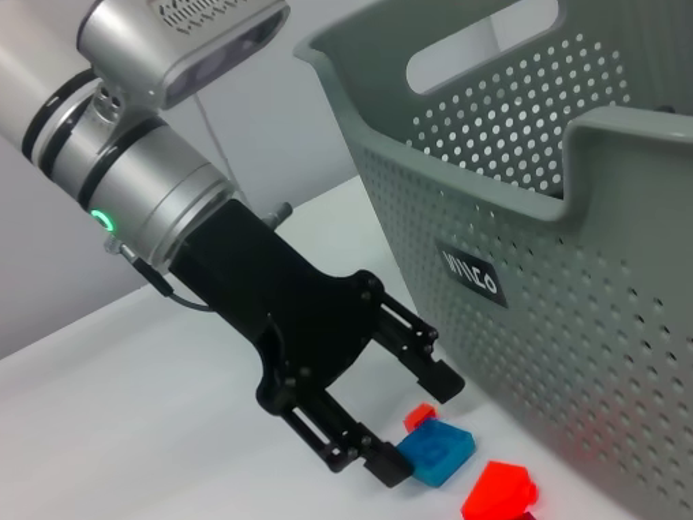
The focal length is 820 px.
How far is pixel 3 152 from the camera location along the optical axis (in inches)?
27.87

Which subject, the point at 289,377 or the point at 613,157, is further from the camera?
the point at 289,377

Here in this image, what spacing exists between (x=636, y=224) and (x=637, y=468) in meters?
0.120

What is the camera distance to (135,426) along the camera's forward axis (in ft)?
1.763

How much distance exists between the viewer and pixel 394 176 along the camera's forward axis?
14.77 inches

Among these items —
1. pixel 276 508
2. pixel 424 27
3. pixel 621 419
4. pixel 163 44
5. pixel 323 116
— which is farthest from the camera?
pixel 323 116

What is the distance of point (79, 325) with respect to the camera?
0.721 meters

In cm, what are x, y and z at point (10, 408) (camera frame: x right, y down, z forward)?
(-25.6, 11.3, 63.2)

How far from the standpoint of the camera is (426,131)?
1.646ft

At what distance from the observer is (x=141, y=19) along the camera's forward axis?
330 mm

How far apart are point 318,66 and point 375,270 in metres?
0.229

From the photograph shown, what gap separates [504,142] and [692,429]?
30.6cm

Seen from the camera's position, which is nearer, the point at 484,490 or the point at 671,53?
the point at 484,490

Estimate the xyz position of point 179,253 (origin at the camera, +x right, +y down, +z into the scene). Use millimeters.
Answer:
(-74, -3, 368)

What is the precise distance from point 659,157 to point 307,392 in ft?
0.702

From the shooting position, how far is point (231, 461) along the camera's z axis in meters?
0.465

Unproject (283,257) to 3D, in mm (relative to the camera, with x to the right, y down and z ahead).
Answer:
(-29, -1, 375)

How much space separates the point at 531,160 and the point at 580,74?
61 millimetres

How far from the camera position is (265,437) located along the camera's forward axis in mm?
472

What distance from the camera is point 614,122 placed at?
0.634 feet

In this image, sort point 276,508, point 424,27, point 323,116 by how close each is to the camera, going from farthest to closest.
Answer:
point 323,116 → point 424,27 → point 276,508

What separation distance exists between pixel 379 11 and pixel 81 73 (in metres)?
0.175
